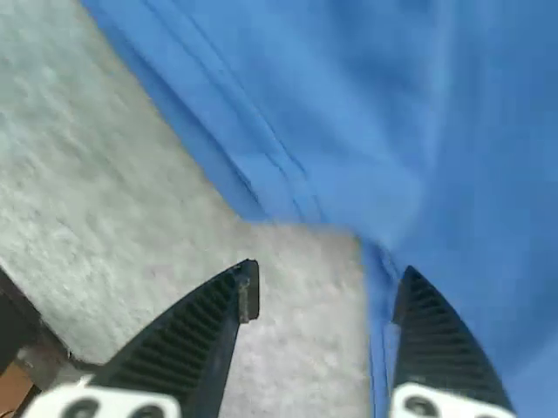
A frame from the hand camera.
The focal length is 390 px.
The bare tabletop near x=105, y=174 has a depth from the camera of 15.7 cm.
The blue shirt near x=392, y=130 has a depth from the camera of 13.6 cm.
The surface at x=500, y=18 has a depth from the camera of 11.5 cm.
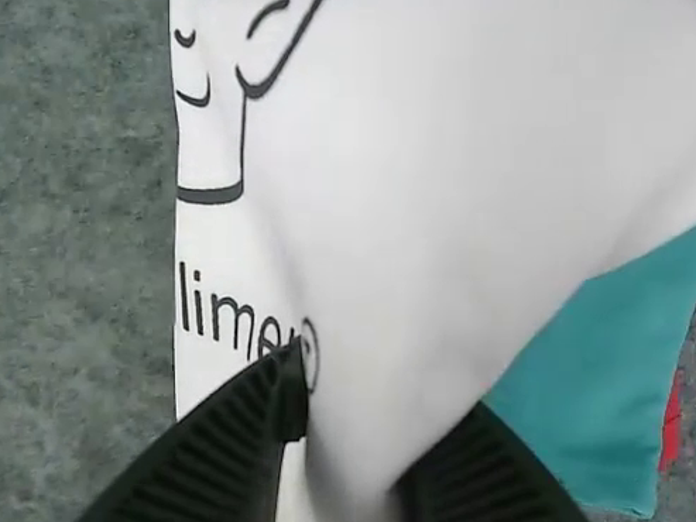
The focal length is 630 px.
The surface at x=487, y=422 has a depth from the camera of 10.3 cm.
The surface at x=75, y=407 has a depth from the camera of 26.5 cm.
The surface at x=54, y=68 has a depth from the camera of 26.0 cm.
